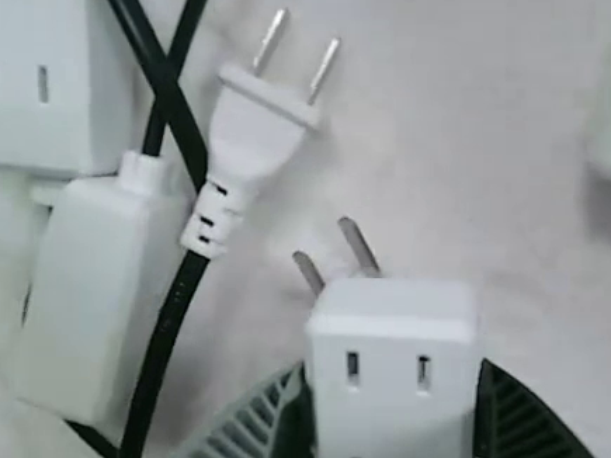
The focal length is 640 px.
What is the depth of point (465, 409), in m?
0.110
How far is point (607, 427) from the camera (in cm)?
14.4
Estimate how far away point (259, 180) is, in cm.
12.7
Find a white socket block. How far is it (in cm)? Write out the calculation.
Location: (393, 344)
Endpoints: (315, 413), (474, 413)
Span in pixels = 474 - 315 = 159 px
Actual span ~ 2.8 cm
Distance from the camera = focal length * actual span / span in pixels = 640 * 2.8 / 159 = 11.3 cm
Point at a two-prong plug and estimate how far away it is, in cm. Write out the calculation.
Location: (260, 120)
Endpoints: (211, 125), (298, 147)
Span in pixels = sqrt((298 - 211)**2 + (147 - 125)**2) = 90 px
Actual span ~ 1.7 cm
Distance from the camera = focal length * actual span / span in pixels = 640 * 1.7 / 90 = 12.1 cm
